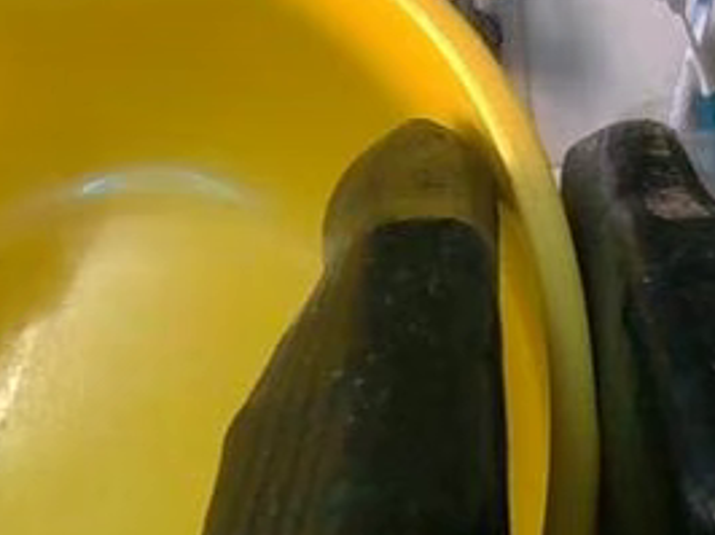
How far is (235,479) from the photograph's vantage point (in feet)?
0.210

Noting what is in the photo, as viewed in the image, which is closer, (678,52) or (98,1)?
(98,1)

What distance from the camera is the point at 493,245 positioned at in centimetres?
7.6

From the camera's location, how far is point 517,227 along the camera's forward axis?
0.275ft

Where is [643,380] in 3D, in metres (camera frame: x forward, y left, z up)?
(0.066, -0.017, -0.007)

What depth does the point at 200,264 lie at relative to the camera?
14.6 cm

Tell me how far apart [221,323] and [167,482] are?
2.0cm

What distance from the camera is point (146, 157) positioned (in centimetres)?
14.9

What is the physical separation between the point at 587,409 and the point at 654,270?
11mm

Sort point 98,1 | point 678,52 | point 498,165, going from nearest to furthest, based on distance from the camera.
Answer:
point 498,165 < point 98,1 < point 678,52

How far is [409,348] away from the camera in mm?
65

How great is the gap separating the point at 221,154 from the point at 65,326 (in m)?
0.033

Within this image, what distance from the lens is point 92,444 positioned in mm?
147

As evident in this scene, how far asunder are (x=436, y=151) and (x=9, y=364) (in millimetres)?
91

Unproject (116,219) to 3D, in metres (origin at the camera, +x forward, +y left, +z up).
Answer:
(0.152, 0.033, 0.007)

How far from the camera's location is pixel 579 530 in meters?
0.073

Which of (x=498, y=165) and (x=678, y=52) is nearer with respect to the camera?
(x=498, y=165)

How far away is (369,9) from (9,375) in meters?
0.083

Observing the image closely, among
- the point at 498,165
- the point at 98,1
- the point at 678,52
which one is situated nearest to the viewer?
the point at 498,165

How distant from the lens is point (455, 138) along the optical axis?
0.088m

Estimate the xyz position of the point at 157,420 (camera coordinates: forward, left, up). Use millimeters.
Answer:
(143, 25, -19)

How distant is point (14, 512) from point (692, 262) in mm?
107

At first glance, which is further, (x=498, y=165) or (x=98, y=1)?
(x=98, y=1)
